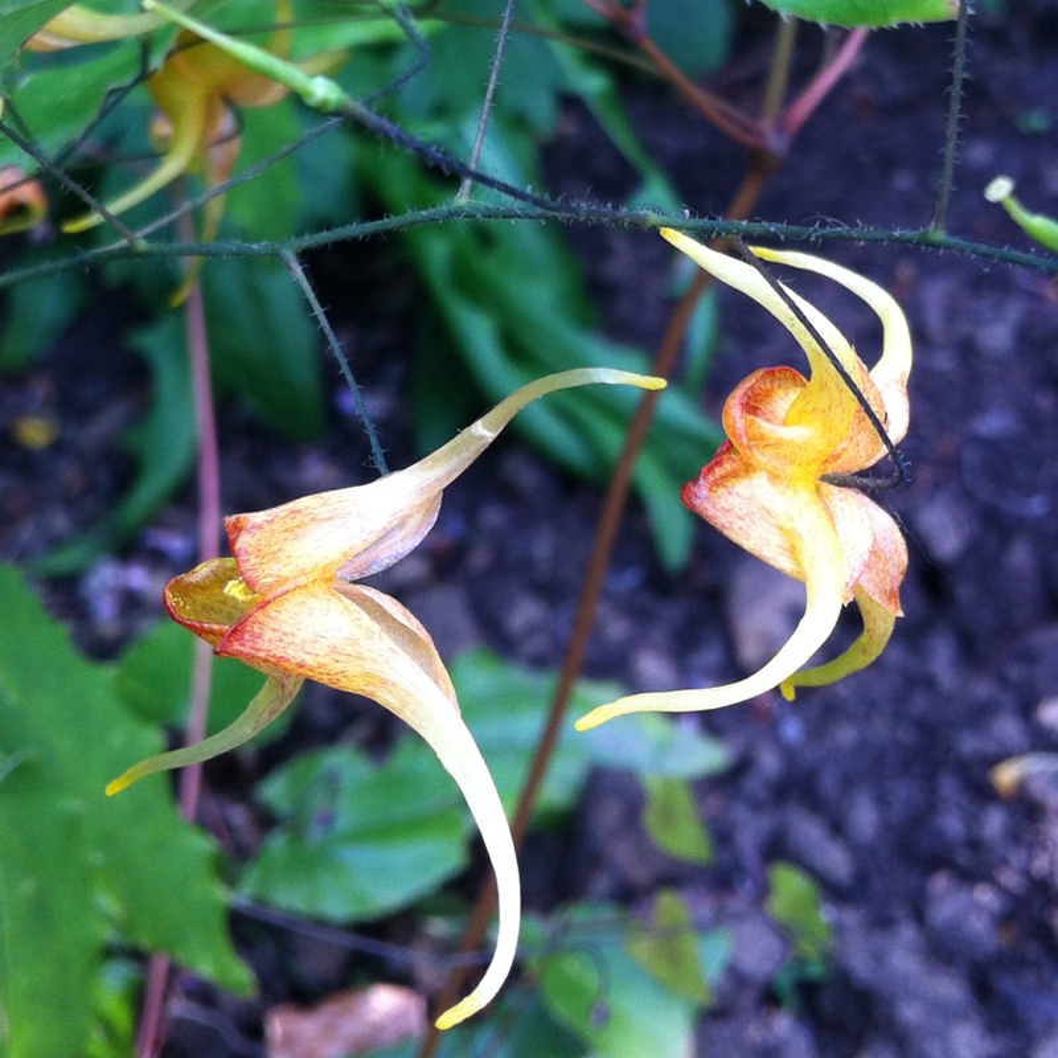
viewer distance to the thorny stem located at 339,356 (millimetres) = 95
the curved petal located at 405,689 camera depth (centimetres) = 9
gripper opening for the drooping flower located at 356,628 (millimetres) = 32
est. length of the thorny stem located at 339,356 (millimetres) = 15
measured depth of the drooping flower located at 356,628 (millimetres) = 91
